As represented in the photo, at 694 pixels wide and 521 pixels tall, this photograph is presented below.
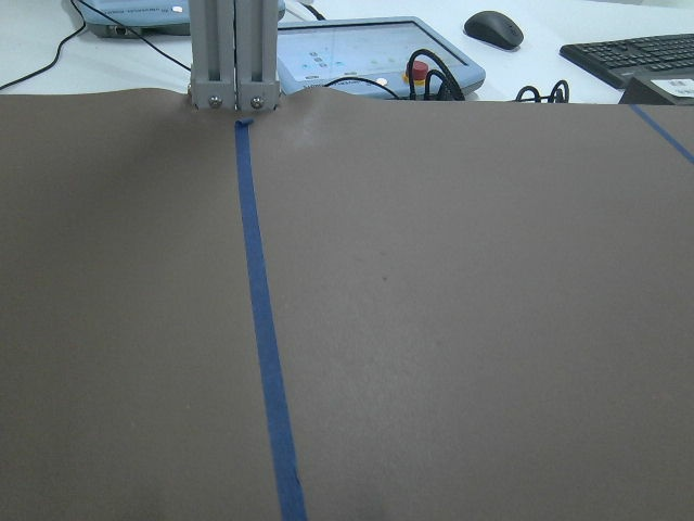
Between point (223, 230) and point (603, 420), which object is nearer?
point (603, 420)

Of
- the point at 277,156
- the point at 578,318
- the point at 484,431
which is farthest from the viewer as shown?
the point at 277,156

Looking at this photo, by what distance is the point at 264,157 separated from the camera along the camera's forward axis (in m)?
0.361

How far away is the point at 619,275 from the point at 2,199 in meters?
0.382

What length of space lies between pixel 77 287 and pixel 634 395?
0.293 meters

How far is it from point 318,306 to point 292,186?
0.105 meters

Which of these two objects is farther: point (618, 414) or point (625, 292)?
point (625, 292)

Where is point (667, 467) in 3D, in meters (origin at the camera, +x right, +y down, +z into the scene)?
(0.148, 0.095, 0.231)

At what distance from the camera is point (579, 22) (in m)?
0.942

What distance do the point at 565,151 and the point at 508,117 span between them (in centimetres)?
6.0

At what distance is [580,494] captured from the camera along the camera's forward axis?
217 mm

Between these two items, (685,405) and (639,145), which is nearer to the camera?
(685,405)

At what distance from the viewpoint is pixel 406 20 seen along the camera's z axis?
780 millimetres

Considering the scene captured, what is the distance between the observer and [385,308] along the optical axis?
10.91 inches

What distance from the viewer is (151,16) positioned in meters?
0.699

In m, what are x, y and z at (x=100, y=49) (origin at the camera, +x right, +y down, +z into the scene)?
(-0.327, -0.283, 0.666)

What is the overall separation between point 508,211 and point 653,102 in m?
0.386

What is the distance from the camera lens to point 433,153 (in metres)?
0.392

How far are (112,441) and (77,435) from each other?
15 mm

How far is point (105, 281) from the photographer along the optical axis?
26.6 cm

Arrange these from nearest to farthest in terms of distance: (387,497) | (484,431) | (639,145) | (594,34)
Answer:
(387,497) → (484,431) → (639,145) → (594,34)

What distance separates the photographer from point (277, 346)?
0.252 m

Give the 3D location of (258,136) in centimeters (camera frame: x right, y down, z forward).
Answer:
(-6.7, -9.5, 37.9)
